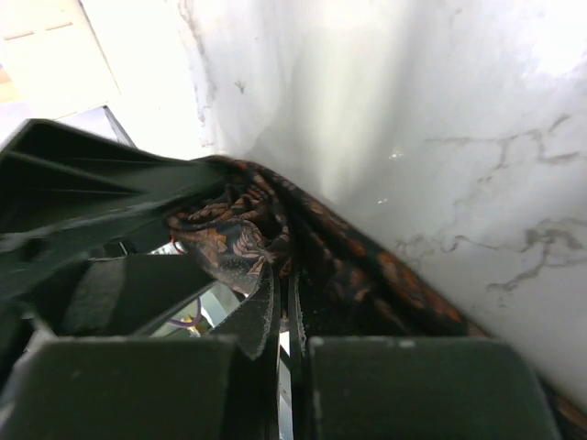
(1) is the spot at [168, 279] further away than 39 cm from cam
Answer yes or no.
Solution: No
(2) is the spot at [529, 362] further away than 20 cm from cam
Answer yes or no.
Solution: No
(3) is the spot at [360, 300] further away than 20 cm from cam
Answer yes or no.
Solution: No
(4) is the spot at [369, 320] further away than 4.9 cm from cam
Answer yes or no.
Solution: Yes
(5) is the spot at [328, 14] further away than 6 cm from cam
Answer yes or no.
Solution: Yes
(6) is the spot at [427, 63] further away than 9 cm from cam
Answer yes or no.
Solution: No
